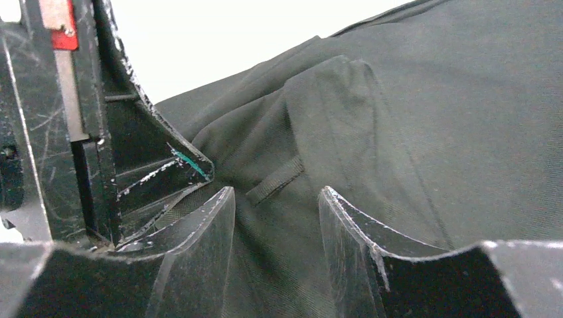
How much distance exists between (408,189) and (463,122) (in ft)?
0.181

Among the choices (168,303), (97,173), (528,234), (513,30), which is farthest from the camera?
(513,30)

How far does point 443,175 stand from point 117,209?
167 millimetres

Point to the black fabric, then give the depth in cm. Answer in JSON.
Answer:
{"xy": [411, 119], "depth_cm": 17.7}

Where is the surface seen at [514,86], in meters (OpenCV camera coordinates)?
(0.144, -0.045, 0.174)

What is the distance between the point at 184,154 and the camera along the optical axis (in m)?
0.159

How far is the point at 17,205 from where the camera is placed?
90 millimetres

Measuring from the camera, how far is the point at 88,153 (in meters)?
0.096

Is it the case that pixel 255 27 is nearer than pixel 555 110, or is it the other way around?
pixel 555 110

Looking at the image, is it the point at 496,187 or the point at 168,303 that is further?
the point at 496,187

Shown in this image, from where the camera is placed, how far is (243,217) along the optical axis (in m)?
0.175

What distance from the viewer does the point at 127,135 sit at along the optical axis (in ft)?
0.408

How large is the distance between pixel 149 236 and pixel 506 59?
22.7cm

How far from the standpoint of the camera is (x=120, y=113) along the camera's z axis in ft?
0.390

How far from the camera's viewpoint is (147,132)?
13.4 cm

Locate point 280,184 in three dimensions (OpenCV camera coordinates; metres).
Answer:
(0.000, 0.014, 0.170)

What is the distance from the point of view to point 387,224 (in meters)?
0.160
